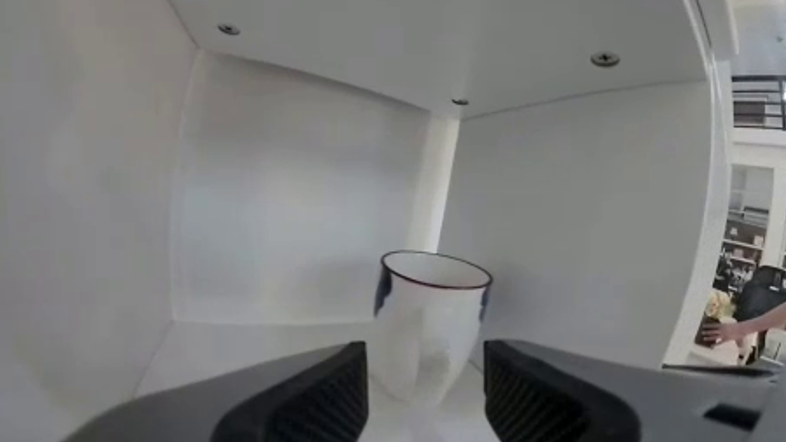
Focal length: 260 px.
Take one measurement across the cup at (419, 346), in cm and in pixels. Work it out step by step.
Real size ≈ 10.9 cm
Endpoints: (408, 400), (440, 255)
Size in the image = √((440 − 408)² + (400 − 255)²) = 148 px
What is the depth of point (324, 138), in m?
0.227
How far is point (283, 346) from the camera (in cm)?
19.0
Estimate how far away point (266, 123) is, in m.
0.199
